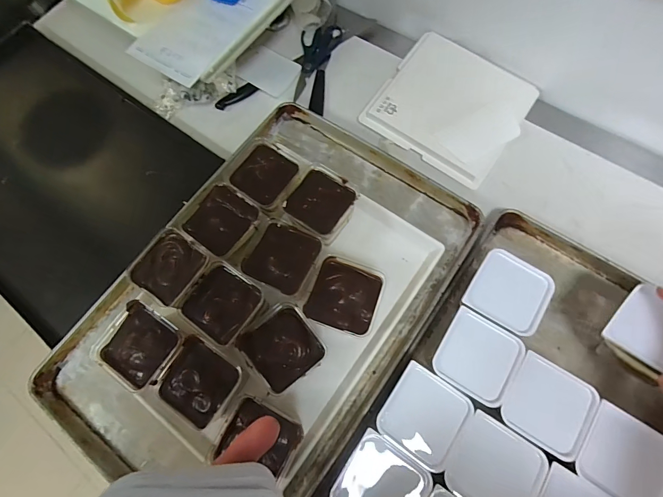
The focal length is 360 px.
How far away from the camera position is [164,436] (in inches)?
18.78

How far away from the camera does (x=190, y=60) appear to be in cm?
55.4

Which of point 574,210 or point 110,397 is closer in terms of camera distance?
point 110,397

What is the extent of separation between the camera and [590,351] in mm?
523

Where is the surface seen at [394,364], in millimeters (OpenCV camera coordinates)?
(86, 158, 494)

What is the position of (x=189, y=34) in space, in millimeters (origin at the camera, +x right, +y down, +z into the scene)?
(-223, -337, 571)

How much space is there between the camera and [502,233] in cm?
58.6

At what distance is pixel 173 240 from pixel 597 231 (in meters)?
0.67

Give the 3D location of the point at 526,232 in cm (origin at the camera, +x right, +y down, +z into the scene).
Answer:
(31.2, -2.6, 58.2)

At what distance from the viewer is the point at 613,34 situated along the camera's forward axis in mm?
651

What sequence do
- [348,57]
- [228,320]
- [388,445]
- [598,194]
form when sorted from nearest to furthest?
[388,445]
[228,320]
[598,194]
[348,57]

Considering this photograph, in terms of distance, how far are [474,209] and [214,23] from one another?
0.50 m

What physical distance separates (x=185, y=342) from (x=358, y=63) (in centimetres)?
59.5

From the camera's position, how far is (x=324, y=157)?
62.1 cm

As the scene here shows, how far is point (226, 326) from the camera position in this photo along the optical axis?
0.47 meters

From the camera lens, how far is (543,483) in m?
0.41

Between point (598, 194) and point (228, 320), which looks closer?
point (228, 320)

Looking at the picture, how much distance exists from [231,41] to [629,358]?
0.69m

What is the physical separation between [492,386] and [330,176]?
35.0 cm

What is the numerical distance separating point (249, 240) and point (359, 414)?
27.4cm

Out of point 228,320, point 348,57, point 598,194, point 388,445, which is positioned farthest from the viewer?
point 348,57

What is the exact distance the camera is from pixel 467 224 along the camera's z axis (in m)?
0.57

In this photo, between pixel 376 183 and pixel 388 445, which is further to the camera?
pixel 376 183
